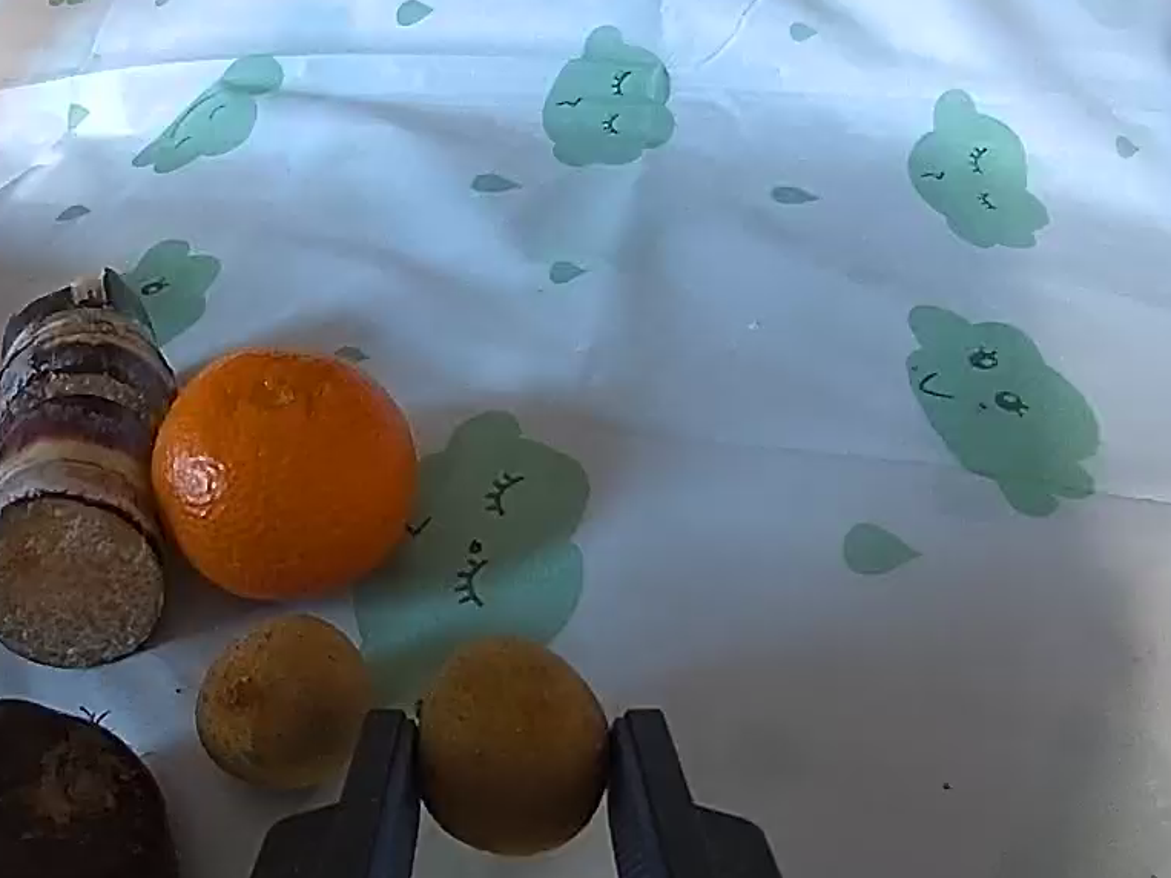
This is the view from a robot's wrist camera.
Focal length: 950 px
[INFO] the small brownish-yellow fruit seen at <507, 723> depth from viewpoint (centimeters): 11.1
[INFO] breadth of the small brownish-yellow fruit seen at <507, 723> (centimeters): 2.3
